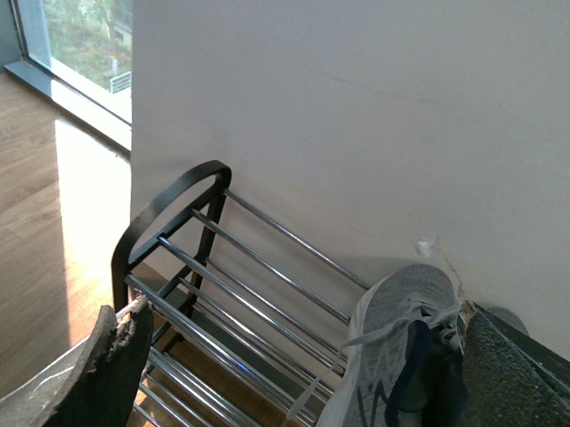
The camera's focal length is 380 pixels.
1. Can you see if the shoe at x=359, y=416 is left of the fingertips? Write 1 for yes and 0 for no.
0
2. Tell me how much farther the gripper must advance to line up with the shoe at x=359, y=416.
9.9 centimetres.
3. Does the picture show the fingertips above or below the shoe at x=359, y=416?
Above.
